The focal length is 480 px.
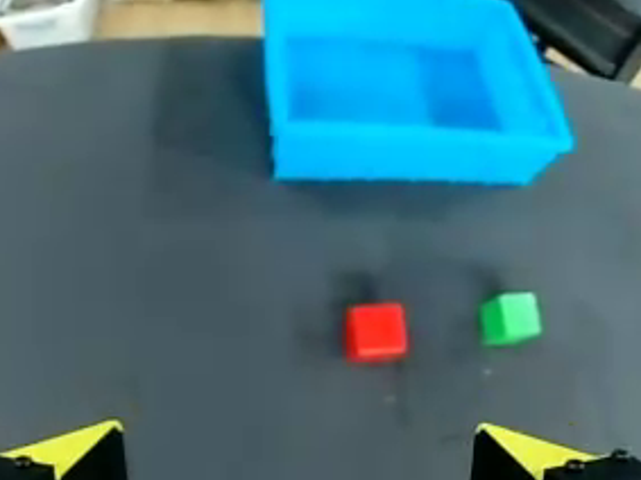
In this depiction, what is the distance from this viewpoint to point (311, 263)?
0.326m

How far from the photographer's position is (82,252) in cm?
29.5

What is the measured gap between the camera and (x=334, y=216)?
34.4 cm

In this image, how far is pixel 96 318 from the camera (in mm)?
281

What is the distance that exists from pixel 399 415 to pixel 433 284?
9.8 centimetres

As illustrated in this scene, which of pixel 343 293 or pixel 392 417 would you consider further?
pixel 343 293

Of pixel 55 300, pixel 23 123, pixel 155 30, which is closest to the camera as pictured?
pixel 55 300

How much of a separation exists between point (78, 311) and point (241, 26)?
1.321 metres

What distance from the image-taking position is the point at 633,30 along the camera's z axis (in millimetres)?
914

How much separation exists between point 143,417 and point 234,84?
0.871 ft

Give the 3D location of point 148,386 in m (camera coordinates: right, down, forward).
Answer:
(-0.106, 0.090, 0.272)

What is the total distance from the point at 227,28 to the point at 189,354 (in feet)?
4.357

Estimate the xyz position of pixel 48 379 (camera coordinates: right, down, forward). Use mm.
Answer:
(-172, 88, 258)

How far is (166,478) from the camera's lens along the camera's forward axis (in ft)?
0.828

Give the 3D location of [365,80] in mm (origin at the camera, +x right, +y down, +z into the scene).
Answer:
(40, -139, 401)

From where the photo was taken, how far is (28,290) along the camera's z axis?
276 mm

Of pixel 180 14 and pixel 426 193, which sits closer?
pixel 426 193

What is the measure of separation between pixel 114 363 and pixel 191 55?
0.262 m

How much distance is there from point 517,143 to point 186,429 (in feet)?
0.959

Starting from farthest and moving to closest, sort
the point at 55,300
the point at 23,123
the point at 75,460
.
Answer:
the point at 23,123
the point at 55,300
the point at 75,460

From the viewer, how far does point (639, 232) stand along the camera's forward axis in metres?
0.404

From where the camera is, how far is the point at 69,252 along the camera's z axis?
0.293m

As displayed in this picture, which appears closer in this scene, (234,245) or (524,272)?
(234,245)
